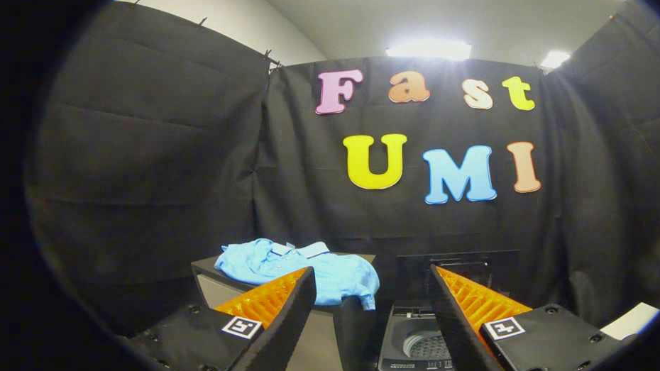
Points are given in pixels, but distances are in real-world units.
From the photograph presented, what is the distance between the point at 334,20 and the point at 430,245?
8.742 feet

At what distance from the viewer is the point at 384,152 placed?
3.736 feet

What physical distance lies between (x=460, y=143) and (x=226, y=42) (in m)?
1.45

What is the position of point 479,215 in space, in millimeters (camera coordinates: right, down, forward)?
(688, 169, 916)

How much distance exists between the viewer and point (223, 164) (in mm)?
1046

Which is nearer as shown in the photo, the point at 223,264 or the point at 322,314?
the point at 322,314

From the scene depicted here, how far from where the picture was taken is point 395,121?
1.14 meters

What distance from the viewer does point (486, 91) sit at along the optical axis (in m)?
0.97

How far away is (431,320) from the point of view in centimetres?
50.2

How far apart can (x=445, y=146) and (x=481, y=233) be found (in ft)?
1.73

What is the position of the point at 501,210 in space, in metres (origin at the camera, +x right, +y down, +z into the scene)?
(0.796, 0.145, 0.874)

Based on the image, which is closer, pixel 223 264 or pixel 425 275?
pixel 223 264

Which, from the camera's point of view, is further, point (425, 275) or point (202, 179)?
point (202, 179)

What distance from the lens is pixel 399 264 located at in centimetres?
56.2

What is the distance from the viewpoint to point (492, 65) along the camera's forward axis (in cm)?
98.4

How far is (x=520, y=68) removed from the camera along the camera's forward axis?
2.983 ft

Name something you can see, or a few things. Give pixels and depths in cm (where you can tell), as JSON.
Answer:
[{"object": "open washing machine", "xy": [419, 357]}, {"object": "light-blue shirt", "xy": [337, 276], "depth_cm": 39.9}]
